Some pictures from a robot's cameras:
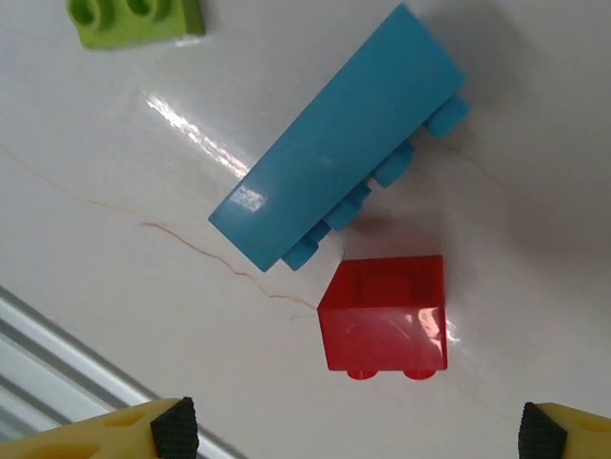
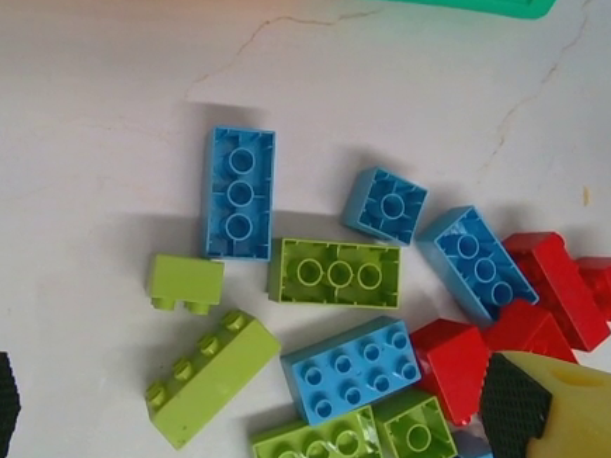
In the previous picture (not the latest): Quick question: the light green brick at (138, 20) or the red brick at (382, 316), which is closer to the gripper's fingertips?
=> The red brick.
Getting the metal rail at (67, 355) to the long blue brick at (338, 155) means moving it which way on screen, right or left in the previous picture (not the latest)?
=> Right.
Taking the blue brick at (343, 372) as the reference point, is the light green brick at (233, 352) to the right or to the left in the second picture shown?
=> Left.
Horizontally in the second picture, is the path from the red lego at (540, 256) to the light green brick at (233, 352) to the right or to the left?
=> Left.
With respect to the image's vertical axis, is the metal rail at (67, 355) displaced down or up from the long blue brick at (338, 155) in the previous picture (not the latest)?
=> Down.
